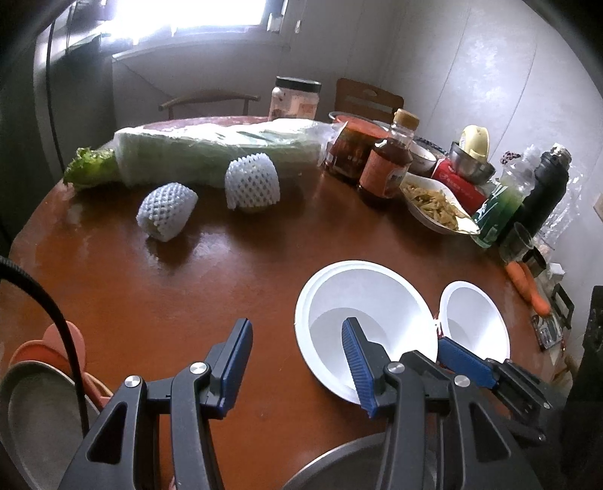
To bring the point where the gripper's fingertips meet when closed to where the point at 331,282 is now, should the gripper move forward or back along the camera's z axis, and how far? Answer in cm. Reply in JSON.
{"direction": "forward", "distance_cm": 4.3}

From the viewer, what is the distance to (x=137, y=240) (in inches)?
8.31

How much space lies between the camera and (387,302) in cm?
18.6

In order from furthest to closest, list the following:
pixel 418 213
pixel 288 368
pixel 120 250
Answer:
pixel 418 213
pixel 120 250
pixel 288 368

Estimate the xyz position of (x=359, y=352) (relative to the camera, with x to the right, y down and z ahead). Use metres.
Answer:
(0.025, 0.037, 0.089)

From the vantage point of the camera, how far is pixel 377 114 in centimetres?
99.7

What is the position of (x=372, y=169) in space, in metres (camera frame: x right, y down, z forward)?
(0.104, -0.134, 0.297)

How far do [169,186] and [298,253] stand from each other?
15.6 cm

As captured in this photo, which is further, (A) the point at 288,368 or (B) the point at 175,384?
(A) the point at 288,368

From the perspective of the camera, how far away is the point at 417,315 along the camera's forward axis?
0.164m

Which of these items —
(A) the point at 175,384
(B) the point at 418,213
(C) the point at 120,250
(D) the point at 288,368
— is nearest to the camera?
(A) the point at 175,384

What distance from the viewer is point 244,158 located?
0.221 metres

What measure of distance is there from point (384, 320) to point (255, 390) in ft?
0.405

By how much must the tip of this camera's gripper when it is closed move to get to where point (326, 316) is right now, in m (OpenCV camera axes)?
(0.023, 0.010, 0.063)

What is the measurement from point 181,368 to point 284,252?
0.494 ft

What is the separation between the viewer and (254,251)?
23.4 cm

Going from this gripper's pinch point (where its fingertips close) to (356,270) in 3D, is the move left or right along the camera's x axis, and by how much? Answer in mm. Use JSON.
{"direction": "right", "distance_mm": 45}

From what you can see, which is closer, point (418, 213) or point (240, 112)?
point (418, 213)

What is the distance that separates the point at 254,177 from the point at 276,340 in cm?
16.0

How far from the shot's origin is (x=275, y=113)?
1.293ft

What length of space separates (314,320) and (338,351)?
3.4cm

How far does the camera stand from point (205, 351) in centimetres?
16.2

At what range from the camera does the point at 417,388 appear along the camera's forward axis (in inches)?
2.50

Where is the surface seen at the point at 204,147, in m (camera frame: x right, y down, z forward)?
(-0.109, -0.134, 0.226)

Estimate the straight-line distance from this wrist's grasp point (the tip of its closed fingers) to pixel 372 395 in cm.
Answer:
6.9

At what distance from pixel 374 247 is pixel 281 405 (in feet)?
0.679

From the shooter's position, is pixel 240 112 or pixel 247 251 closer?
pixel 247 251
